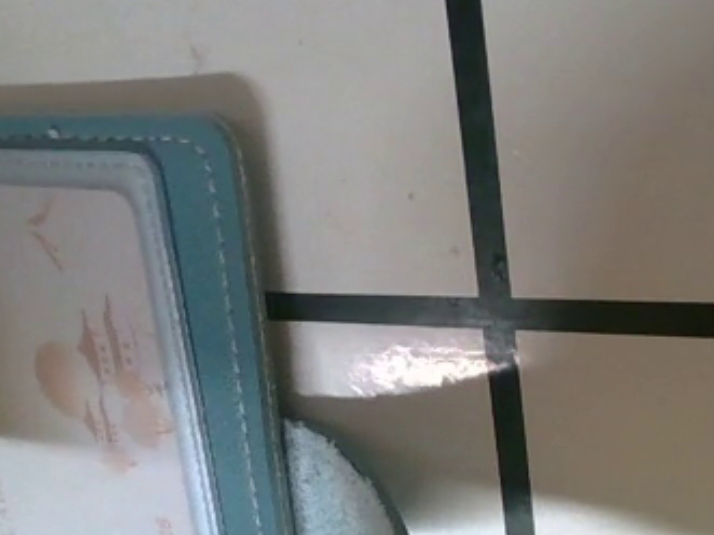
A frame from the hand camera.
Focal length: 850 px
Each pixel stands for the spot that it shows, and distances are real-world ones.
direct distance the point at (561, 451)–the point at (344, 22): 6 cm.
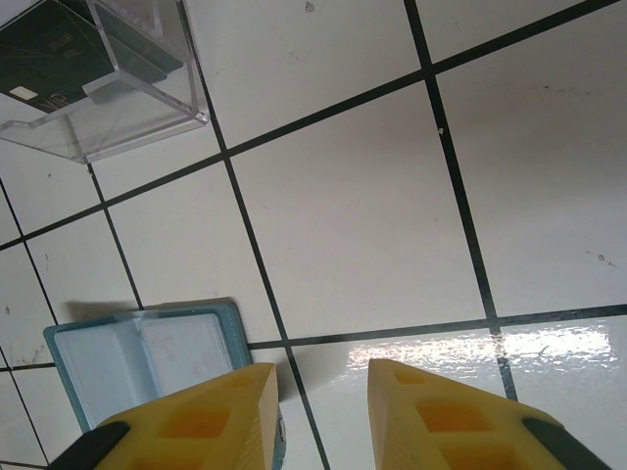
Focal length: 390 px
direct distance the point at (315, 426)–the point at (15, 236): 26 cm.
